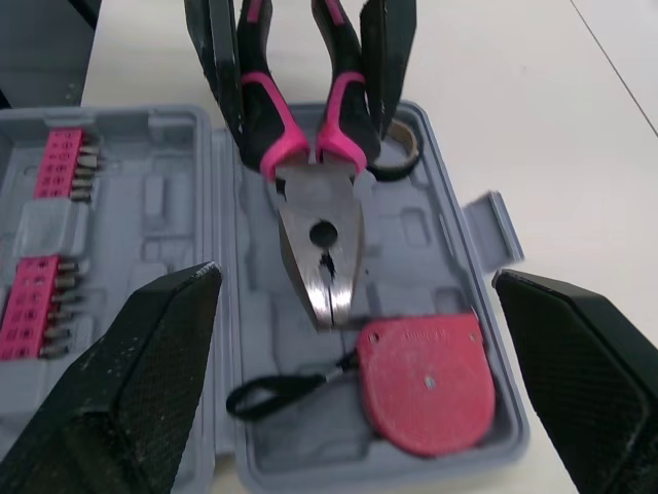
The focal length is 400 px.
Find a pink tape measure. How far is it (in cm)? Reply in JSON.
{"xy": [424, 367], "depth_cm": 17.0}
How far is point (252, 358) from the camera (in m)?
0.174
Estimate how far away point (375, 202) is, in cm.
21.7
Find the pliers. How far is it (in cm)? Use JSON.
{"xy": [321, 216], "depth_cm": 12.6}
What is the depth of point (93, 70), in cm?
25.8
